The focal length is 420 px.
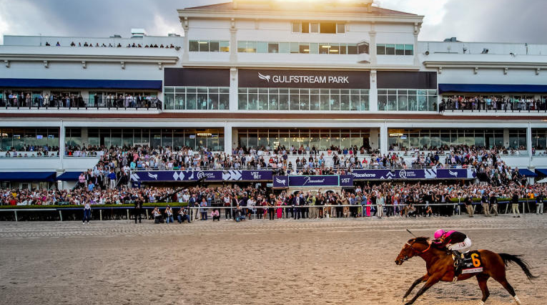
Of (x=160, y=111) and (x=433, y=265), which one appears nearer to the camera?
(x=433, y=265)

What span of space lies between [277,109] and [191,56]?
932cm

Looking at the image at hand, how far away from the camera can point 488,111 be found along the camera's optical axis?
127ft

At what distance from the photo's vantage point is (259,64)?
3868 centimetres

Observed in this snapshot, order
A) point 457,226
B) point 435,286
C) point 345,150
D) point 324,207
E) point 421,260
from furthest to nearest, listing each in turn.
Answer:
point 345,150, point 324,207, point 457,226, point 421,260, point 435,286

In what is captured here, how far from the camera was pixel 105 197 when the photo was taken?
2508 centimetres

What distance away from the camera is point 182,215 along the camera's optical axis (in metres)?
22.6

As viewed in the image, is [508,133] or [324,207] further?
[508,133]

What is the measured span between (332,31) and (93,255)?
32.5 meters

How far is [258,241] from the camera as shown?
15732 mm

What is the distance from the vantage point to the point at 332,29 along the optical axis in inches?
1572

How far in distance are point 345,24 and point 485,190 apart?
21.1 metres

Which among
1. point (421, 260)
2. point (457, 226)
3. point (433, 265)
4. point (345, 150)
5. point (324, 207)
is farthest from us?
point (345, 150)

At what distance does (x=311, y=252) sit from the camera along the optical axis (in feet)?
43.8

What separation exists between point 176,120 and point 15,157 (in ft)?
43.3

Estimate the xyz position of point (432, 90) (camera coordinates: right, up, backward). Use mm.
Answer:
(15478, 5997, -40131)

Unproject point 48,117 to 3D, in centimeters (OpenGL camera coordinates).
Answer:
(-1922, 295, -3632)

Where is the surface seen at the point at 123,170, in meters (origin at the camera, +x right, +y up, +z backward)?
(-10.77, -1.32, -30.29)

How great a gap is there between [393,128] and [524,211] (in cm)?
1576

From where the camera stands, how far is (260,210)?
80.5 feet

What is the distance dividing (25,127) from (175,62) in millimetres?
14071

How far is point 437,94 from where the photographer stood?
4014 centimetres
